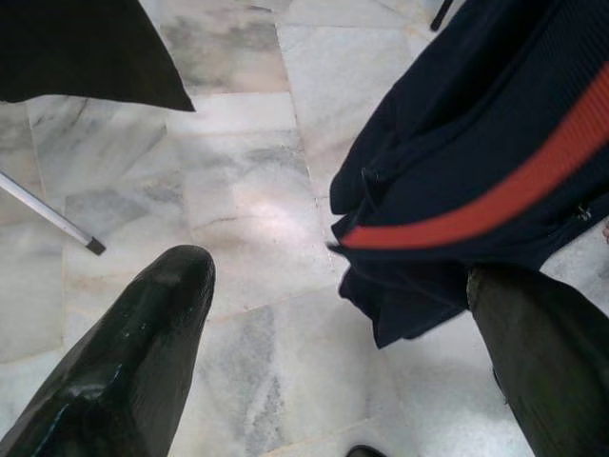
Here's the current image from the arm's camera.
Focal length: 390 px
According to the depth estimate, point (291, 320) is 0.749 metres from the camera.
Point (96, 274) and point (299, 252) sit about 0.420 metres from each other.
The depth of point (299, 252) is 0.801 metres.
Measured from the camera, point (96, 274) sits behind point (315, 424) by 0.113 metres.
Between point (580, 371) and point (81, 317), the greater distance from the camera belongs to point (81, 317).
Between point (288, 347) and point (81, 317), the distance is 0.416 metres.
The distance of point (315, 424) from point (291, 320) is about 0.186 metres.
